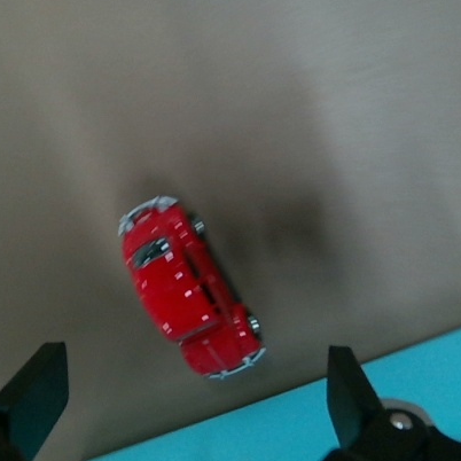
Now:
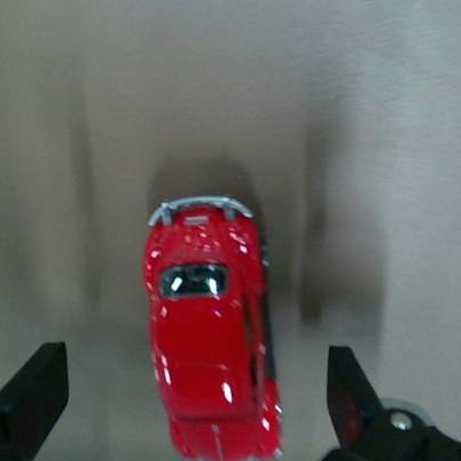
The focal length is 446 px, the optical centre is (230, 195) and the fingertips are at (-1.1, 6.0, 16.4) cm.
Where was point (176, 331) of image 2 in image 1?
[150, 286]
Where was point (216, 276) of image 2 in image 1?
[162, 246]
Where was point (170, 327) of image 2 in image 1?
[146, 284]
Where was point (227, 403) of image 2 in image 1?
[202, 321]
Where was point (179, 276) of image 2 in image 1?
[141, 254]
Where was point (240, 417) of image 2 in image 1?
[215, 329]
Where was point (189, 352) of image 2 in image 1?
[162, 297]
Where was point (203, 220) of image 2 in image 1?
[147, 217]
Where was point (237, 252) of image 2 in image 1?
[170, 228]
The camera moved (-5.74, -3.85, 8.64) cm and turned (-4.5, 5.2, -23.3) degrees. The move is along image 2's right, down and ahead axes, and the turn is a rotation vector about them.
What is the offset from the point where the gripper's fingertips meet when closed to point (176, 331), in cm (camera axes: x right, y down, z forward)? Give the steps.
Match in image 1: (150, 286)
Lens distortion: small
Corrected for the turn = (150, 286) rotated by (4.5, -5.2, 23.3) degrees = (86, 205)
Disparity in y = 205 - 331 = -126 px
Pixels from centre = 205 - 195 = 10 px
Depth = (focal length * move down - pixels from centre * move ahead) / disparity = (446 * (-3.85) - 10 * 8.64) / (-126) = (-1717.1 - 86.4) / (-126) = -1803.5 / (-126) = 14.3 cm
Right of the camera = (x - centre x) * depth / focal length = (176 - 230) * 14.3 / 446 = -1.7 cm
Down from the camera = (y - centre y) * depth / focal length = (331 - 195) * 14.3 / 446 = 4.4 cm
Offset = (right, down, depth) - fingertips = (-1.7, 4.4, 14.3) - (-1.1, 6.0, 16.4) = (-0.6, -1.6, -2.1) cm
Would closing now pinch that exact spot? maybe
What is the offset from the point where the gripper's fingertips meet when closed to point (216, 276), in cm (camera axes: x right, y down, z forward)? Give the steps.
Match in image 1: (162, 246)
Lens distortion: small
Corrected for the turn = (162, 246) rotated by (4.5, -5.2, 23.3) degrees = (113, 173)
Disparity in x = 113 - 216 = -103 px
Pixels from centre = 113 - 230 = -117 px
Depth = (focal length * move right - pixels from centre * move ahead) / disparity = (446 * (-5.74) - (-117) * 8.64) / (-103) = (-2560.04 - (-1010.88)) / (-103) = -1549.16 / (-103) = 15.0 cm
Right of the camera = (x - centre x) * depth / focal length = (216 - 230) * 15.0 / 446 = -0.5 cm
Down from the camera = (y - centre y) * depth / focal length = (276 - 195) * 15.0 / 446 = 2.7 cm
Offset = (right, down, depth) - fingertips = (-0.5, 2.7, 15.0) - (-1.1, 6.0, 16.4) = (0.6, -3.3, -1.4) cm
Would closing now pinch that exact spot? no
